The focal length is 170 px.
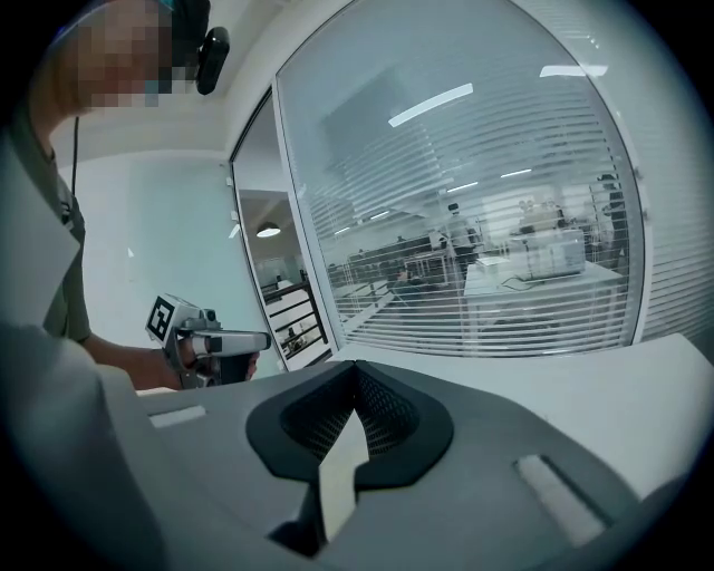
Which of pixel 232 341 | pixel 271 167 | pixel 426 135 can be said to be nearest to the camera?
pixel 232 341

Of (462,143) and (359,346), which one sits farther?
(359,346)

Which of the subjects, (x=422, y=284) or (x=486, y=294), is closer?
(x=486, y=294)

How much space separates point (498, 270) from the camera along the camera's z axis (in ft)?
1.146

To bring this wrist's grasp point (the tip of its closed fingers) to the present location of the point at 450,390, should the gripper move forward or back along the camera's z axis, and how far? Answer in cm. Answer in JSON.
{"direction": "back", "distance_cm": 4.4}

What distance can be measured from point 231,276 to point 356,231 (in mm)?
1253

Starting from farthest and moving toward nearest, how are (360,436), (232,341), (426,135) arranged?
(426,135) → (360,436) → (232,341)

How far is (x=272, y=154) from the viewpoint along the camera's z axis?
4.344 feet

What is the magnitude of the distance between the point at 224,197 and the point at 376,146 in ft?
4.917

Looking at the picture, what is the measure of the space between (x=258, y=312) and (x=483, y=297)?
157.8 cm

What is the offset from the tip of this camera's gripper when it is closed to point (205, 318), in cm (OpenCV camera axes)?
(-23.7, 0.7, 10.6)

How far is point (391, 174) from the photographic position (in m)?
0.454

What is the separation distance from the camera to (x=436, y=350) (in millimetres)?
478

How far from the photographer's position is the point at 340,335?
74.7 centimetres

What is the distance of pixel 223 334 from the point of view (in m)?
0.179

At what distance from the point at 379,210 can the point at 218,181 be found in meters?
1.633

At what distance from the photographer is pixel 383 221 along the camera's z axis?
0.514 metres

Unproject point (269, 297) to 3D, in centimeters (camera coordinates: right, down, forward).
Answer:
(-98.8, 17.9, 174.9)

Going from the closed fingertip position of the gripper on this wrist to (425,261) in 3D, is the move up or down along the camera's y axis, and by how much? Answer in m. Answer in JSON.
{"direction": "up", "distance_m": 0.110}

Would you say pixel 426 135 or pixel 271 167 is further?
pixel 271 167

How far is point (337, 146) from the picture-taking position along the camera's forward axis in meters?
0.523

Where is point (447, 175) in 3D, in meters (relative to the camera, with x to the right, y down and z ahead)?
(0.233, -0.275, 0.366)

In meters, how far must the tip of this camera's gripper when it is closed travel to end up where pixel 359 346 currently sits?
0.602

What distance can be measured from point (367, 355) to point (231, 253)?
1396 millimetres

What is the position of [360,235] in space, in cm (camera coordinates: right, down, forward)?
(1.0, -15.9, 57.8)

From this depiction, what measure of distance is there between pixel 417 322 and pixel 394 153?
20.87 inches

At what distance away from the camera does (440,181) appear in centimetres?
38.2
